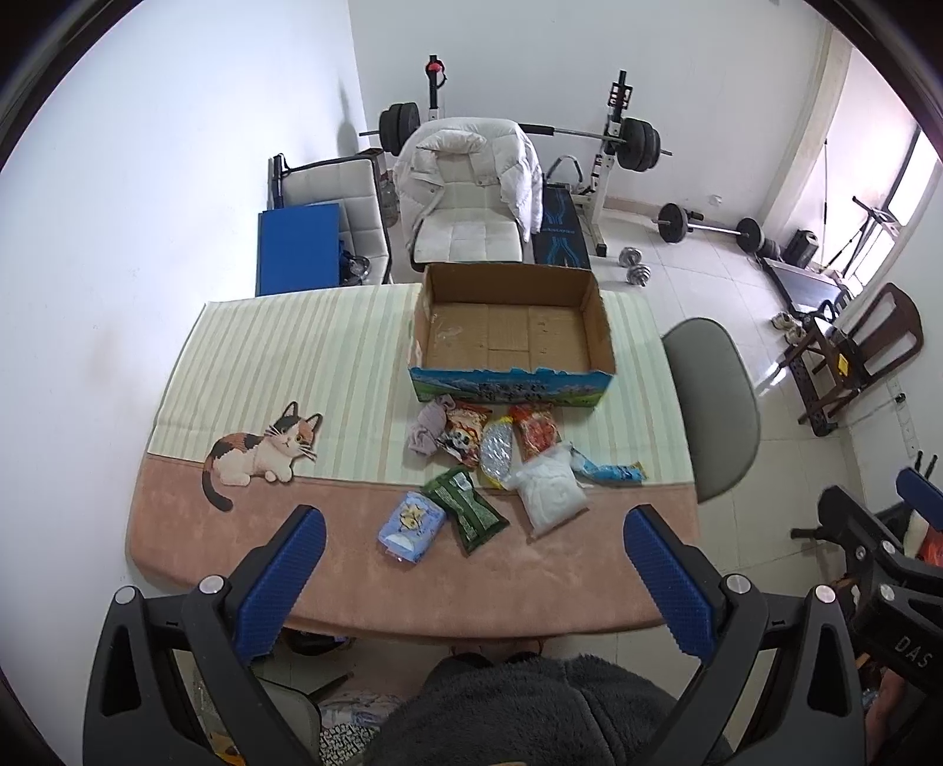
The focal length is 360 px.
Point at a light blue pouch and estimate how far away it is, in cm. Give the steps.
Location: (411, 525)
Opposite edges: (391, 514), (432, 542)
Size in pixels = √((432 - 391)² + (542 - 514)²) = 50 px
Real size ≈ 7.5 cm
Distance = focal length × real size / size in pixels = 360 × 7.5 / 50 = 54.0 cm
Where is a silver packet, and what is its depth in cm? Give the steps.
Location: (497, 452)
Opposite edges: (493, 484), (499, 419)
Size in pixels = √((499 - 493)² + (484 - 419)²) = 65 px
Real size ≈ 10.5 cm
Distance = focal length × real size / size in pixels = 360 × 10.5 / 65 = 58.2 cm
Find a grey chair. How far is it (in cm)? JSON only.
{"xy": [711, 401], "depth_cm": 58.8}
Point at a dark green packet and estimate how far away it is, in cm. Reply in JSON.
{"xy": [469, 516], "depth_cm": 51.9}
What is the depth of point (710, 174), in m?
1.731
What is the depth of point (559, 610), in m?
0.471
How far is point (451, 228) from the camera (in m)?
1.384
